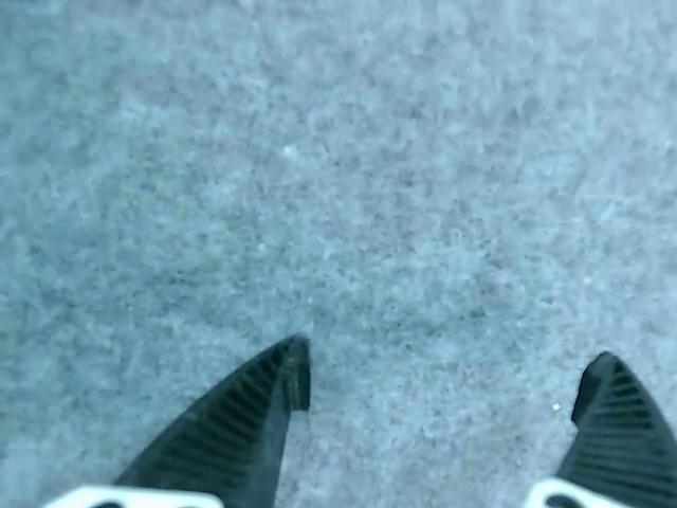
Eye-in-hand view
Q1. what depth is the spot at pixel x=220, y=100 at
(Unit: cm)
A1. 11.5 centimeters

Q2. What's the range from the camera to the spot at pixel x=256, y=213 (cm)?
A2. 11.8 centimeters

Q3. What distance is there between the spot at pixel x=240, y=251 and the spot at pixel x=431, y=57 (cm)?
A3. 6.9 centimeters

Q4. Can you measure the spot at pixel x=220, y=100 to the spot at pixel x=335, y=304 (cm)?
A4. 5.7 centimeters

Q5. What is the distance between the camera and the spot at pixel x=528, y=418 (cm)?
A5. 12.9 centimeters

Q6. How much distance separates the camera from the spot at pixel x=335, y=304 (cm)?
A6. 12.2 centimeters

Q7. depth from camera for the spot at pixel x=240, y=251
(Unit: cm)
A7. 11.8 centimeters

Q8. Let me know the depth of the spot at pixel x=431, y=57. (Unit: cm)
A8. 12.2 centimeters

